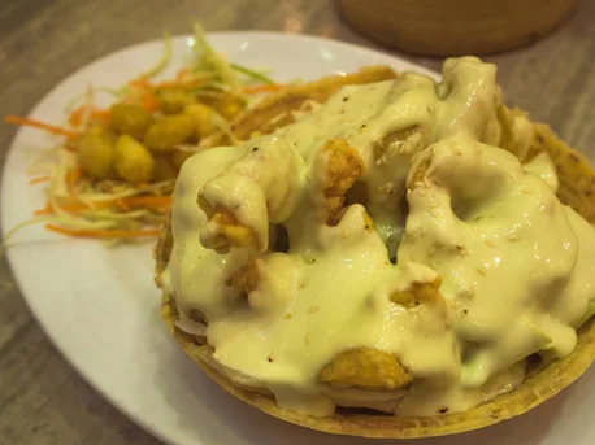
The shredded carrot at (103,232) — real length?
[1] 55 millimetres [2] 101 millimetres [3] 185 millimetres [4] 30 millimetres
[1]
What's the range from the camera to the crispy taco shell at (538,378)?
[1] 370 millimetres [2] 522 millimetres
[1]
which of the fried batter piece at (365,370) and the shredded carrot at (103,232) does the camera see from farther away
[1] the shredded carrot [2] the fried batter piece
[1]
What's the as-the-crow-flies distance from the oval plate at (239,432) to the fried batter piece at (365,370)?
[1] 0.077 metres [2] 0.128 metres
[1]
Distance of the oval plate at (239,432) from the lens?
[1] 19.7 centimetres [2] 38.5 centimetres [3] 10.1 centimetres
[2]
